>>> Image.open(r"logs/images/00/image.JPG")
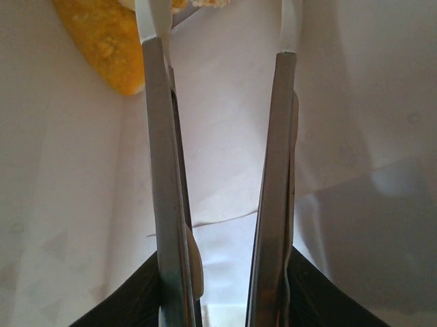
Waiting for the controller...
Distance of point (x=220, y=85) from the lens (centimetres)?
22.1 centimetres
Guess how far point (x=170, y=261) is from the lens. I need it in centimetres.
7.2 centimetres
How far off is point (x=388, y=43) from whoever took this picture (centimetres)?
15.9 centimetres
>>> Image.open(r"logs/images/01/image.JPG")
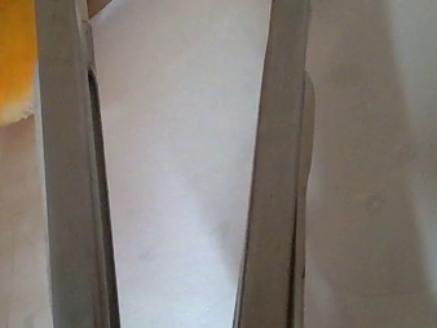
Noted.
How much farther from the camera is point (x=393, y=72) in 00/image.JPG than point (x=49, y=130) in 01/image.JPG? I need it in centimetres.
6.5 centimetres
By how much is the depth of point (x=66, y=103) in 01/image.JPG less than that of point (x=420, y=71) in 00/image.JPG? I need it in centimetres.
5.7 centimetres
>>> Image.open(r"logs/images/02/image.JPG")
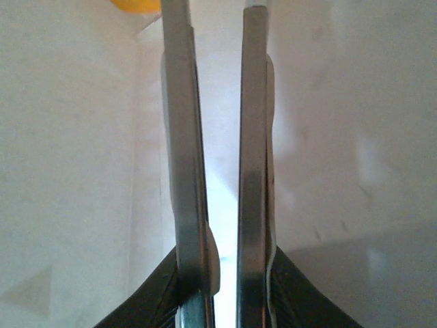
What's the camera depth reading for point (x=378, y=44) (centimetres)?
13.9 centimetres
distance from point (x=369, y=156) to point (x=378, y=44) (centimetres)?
6.0 centimetres
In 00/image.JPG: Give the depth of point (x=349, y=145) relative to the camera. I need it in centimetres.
17.8 centimetres
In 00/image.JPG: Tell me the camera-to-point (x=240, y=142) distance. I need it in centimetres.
21.8 centimetres
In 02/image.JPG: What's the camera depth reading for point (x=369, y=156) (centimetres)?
14.9 centimetres
